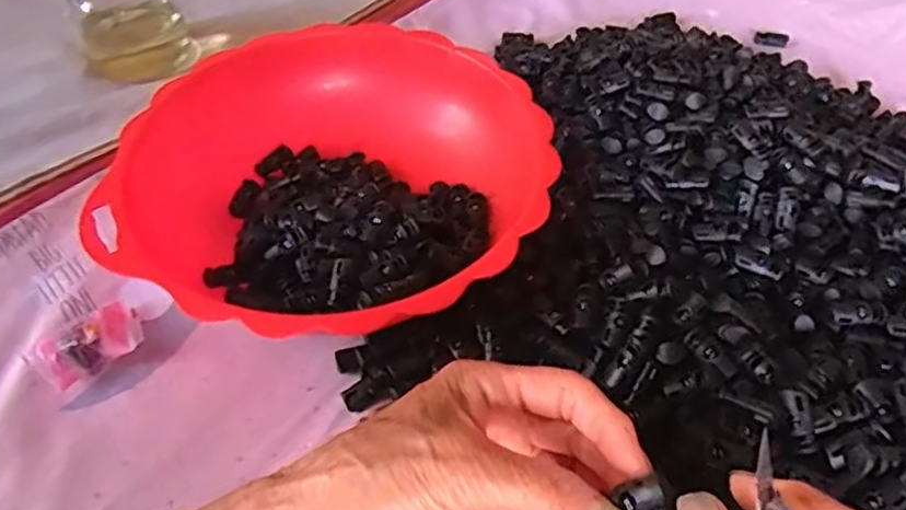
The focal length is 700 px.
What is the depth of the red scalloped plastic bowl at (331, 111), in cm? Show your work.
Opposite edges: (88, 194), (559, 176)
Real size ≈ 28.3 cm
Size in the image = √((559 - 88)² + (194 - 176)²) = 471 px
Depth = focal length × real size / size in the image = 700 × 28.3 / 471 = 42.1 cm
